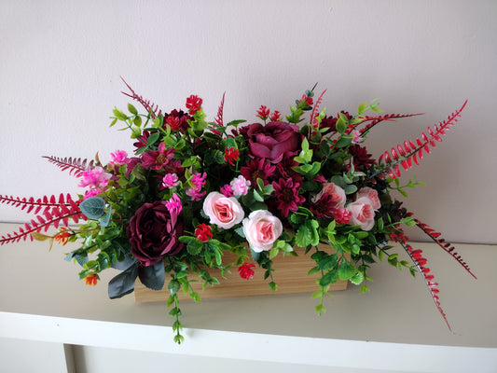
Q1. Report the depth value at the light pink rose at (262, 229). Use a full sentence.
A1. The light pink rose at (262, 229) is at a depth of 0.477 meters.

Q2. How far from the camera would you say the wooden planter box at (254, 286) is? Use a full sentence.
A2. From the look of it, the wooden planter box at (254, 286) is 0.615 meters from the camera.

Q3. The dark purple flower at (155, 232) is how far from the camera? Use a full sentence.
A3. The camera's distance to the dark purple flower at (155, 232) comes out to 0.501 meters.

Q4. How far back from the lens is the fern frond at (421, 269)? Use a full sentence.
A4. Measured from the camera, the fern frond at (421, 269) is 0.501 meters away.

